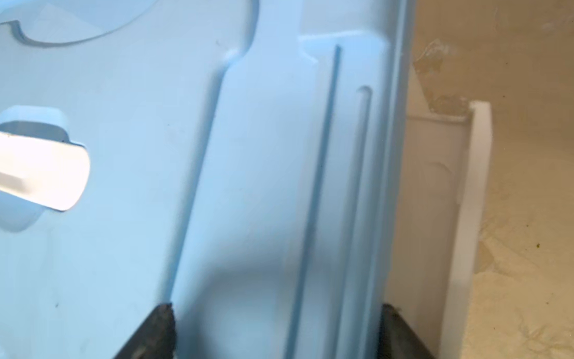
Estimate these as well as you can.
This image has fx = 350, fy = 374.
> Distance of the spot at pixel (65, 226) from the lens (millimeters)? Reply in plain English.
Roughly 134 millimetres.
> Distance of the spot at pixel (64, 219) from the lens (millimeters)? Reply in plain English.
Roughly 136 millimetres.
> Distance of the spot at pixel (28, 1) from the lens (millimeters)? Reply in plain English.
Roughly 210 millimetres.
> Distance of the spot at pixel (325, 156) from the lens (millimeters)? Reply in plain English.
Roughly 86 millimetres.
